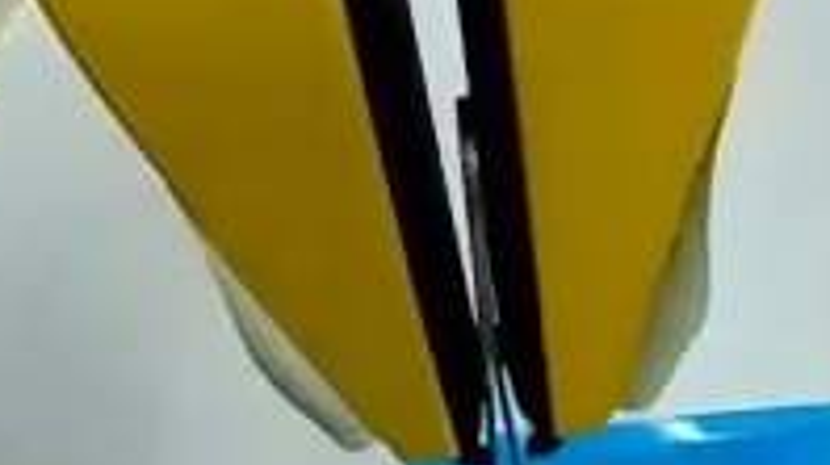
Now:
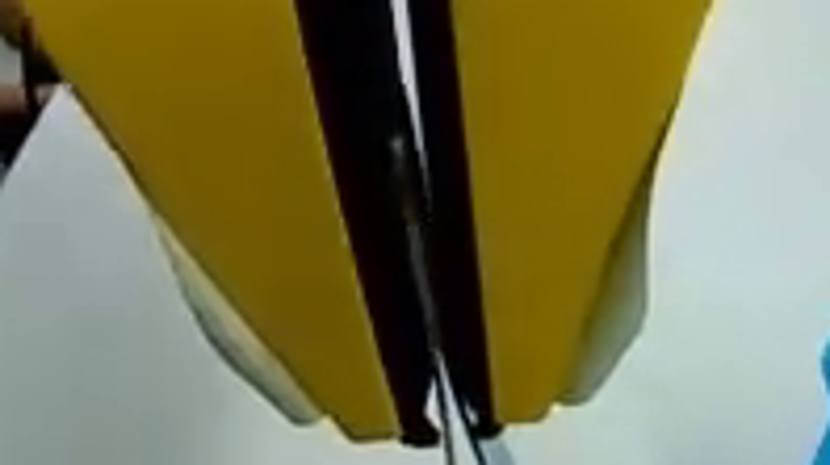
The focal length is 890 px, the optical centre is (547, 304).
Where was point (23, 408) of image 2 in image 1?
out of view
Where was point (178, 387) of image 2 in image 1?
out of view
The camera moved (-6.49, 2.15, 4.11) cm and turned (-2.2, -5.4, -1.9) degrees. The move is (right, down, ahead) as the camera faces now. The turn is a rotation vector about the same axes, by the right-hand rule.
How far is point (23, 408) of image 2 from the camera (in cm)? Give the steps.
In image 1: out of view, so can't triangulate
Estimated depth ≈ 19.5 cm
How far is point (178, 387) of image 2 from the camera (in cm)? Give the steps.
In image 1: out of view, so can't triangulate
Estimated depth ≈ 20.4 cm
